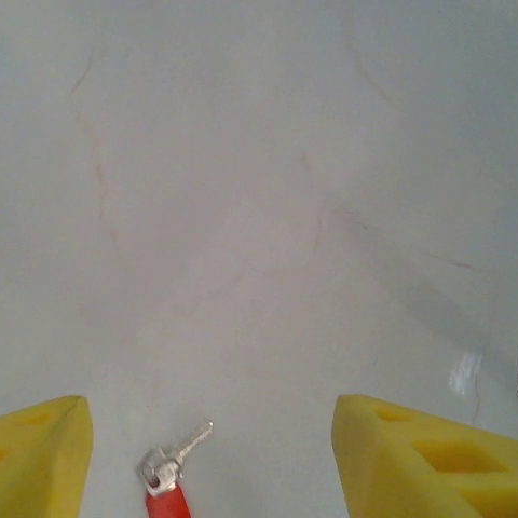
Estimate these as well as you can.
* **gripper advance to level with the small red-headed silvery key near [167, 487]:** 0.093 meters
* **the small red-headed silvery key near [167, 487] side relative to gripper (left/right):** Left
